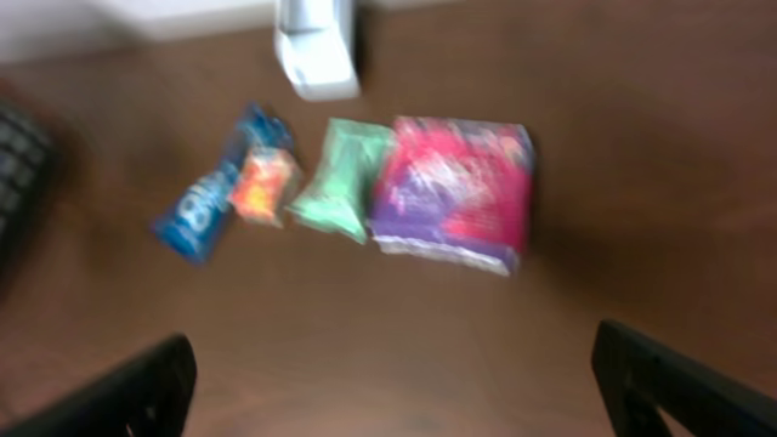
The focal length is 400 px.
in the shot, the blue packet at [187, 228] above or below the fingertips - above
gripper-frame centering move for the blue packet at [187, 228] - left by 21.9 cm; down by 12.0 cm
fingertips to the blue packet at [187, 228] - 40.1 cm
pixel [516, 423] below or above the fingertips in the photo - below
